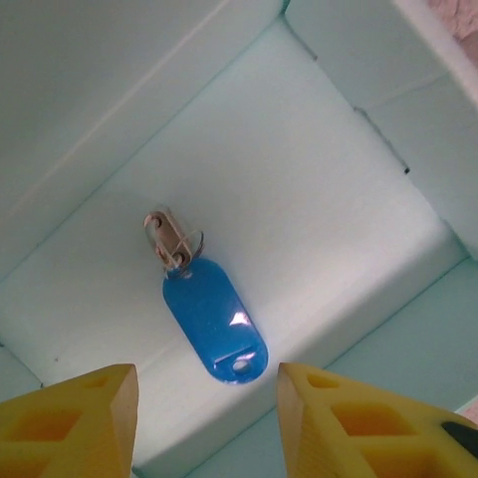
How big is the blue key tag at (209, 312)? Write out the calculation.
Physical size ≈ 6.6 cm
Edges: (151, 213), (250, 380)
Size in the image = √((250 − 151)² + (380 − 213)²) = 194 px
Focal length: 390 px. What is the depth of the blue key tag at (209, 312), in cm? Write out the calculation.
Distance = focal length × physical size ÷ size in the image = 390 × 6.6 ÷ 194 = 13.3 cm
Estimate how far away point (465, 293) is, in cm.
12.0
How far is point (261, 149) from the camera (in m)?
0.125
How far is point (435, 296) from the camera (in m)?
0.126
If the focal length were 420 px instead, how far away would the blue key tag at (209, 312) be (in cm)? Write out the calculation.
Distance = focal length × physical size ÷ size in the image = 420 × 6.6 ÷ 194 = 14.3 cm
